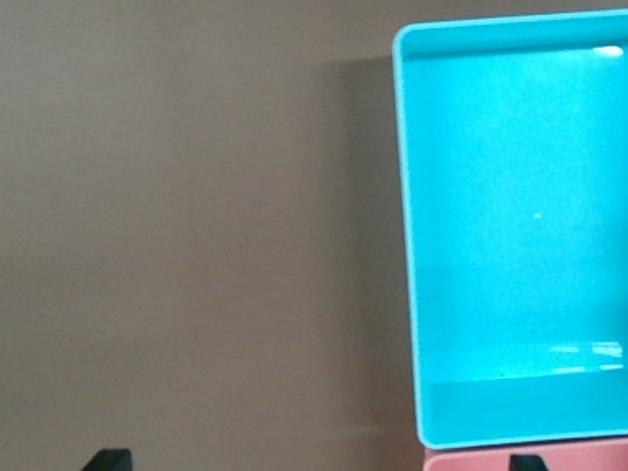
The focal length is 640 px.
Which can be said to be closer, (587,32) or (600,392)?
(587,32)

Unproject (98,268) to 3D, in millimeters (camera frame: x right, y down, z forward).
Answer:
(-191, 30, 588)

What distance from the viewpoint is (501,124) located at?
538 mm

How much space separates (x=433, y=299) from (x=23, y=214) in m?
0.371

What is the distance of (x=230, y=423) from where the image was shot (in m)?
0.606

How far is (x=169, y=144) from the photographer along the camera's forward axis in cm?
56.4

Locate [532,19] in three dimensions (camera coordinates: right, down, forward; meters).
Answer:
(0.150, -0.149, 0.426)

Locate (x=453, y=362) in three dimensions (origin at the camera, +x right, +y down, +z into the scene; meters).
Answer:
(0.129, 0.117, 0.579)

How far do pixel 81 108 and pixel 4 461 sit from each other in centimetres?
34.3

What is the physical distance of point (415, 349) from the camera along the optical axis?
0.478 m

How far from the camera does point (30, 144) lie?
0.574m

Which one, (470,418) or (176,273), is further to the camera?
(176,273)

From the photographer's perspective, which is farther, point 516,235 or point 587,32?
point 516,235

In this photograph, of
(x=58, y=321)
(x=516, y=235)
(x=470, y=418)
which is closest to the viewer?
(x=470, y=418)

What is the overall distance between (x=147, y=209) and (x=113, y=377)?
6.38 inches

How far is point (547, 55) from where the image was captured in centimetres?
52.5

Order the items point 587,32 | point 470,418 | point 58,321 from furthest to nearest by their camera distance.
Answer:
1. point 58,321
2. point 470,418
3. point 587,32

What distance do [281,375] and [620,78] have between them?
39.8cm

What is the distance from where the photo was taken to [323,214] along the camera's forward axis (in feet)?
1.853

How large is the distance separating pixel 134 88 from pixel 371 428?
1.217ft

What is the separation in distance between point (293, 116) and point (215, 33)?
0.094 m

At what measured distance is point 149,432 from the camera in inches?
24.12

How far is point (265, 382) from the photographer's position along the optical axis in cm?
59.6
